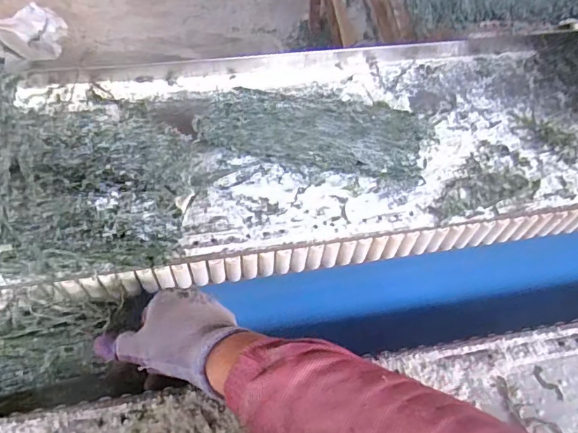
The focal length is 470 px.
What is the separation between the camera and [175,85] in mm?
549

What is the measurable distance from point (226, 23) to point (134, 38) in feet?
1.497

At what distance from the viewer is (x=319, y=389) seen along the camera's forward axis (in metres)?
0.270

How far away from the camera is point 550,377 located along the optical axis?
0.386 m

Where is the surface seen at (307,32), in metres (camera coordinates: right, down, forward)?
(0.086, -0.850, 2.148)

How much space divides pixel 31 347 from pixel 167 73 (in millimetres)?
334

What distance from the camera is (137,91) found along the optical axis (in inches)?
21.19

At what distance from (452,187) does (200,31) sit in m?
1.968

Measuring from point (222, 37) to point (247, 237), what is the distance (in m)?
1.956

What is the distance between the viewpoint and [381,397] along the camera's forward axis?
0.831ft

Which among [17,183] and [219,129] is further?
[219,129]

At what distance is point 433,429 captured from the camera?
0.753 feet

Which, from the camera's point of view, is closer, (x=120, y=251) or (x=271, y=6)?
(x=120, y=251)

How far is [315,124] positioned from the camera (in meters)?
0.454

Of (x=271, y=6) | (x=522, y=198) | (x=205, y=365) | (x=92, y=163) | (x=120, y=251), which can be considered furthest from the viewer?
(x=271, y=6)

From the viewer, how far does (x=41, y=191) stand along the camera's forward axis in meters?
0.398

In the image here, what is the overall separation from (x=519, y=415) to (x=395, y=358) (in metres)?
0.104

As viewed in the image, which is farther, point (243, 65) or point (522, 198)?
point (243, 65)

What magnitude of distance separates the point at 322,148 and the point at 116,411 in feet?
0.927

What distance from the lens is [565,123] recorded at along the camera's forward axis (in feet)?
1.811

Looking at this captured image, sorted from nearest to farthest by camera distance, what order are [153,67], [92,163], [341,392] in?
1. [341,392]
2. [92,163]
3. [153,67]

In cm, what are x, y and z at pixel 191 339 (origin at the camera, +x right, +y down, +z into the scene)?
(-7.1, 8.9, 33.6)

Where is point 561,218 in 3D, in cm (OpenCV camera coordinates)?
(29.5, 0.3, 50.3)
